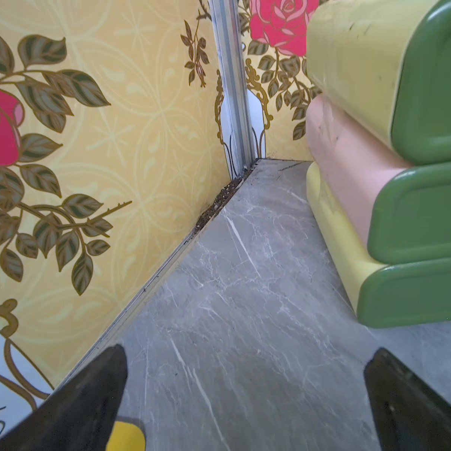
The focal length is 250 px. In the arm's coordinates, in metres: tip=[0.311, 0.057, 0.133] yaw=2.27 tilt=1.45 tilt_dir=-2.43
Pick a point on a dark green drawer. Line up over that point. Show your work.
Dark green drawer: pixel (443, 209)
Going straight down, the gripper lands: below the image
Offset right in the image ≈ 0.127 m
Offset up in the image ≈ 0.081 m
Image right, in the arm's axes = (cos(yaw), sin(yaw)) = (cos(2.27), sin(2.27)) = (-0.644, 0.765)
Image up, in the arm's axes = (-sin(yaw), cos(yaw)) = (-0.765, -0.644)
Move = offset right * image right + offset up * image up = 0.127 * (-0.644, 0.765) + 0.081 * (-0.765, -0.644) = (-0.144, 0.045) m
Goal = tip + move = (0.311, 0.057) + (-0.144, 0.045) = (0.167, 0.102) m
Distance to move = sqrt((-0.144)^2 + 0.045^2) = 0.151 m
Lined up already (within 0.02 m)? 0.151 >= 0.02, so no
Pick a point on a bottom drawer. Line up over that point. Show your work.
Bottom drawer: pixel (421, 292)
Going straight down, the gripper lands: below the image
Offset right in the image ≈ 0.132 m
Offset up in the image ≈ 0.082 m
Image right, in the arm's axes = (cos(yaw), sin(yaw)) = (cos(2.27), sin(2.27)) = (-0.644, 0.765)
Image up, in the arm's axes = (-sin(yaw), cos(yaw)) = (-0.765, -0.644)
Move = offset right * image right + offset up * image up = 0.132 * (-0.644, 0.765) + 0.082 * (-0.765, -0.644) = (-0.148, 0.048) m
Goal = tip + move = (0.311, 0.057) + (-0.148, 0.048) = (0.163, 0.105) m
Distance to move = sqrt((-0.148)^2 + 0.048^2) = 0.156 m
Lined up already (within 0.02 m)? 0.156 >= 0.02, so no
